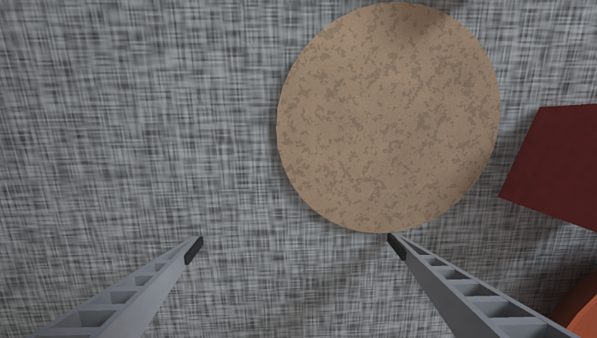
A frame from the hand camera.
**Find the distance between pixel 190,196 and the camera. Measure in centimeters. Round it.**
roughly 11 centimeters

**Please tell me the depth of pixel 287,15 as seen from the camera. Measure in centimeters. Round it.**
roughly 9 centimeters

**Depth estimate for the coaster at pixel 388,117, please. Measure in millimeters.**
roughly 98 millimeters

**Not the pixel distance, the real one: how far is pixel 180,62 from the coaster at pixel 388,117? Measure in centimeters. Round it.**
roughly 9 centimeters

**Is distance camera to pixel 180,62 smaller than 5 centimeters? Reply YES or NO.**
NO

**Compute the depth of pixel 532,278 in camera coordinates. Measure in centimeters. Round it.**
roughly 12 centimeters

